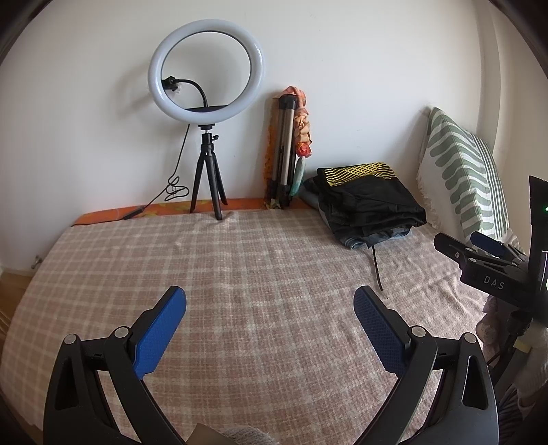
Point to a small tripod. Answer in JSON.
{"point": [209, 154]}
I'd like the distance from the camera to pixel <130, 279>. Report lengths in cm. No need to be exact. Answer in JSON.
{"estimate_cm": 31}
Do you have the checked blanket in sight? Answer in JSON.
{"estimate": true}
Is pixel <231, 177> more distant from the camera than 40 centimetres? Answer in JSON.
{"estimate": true}
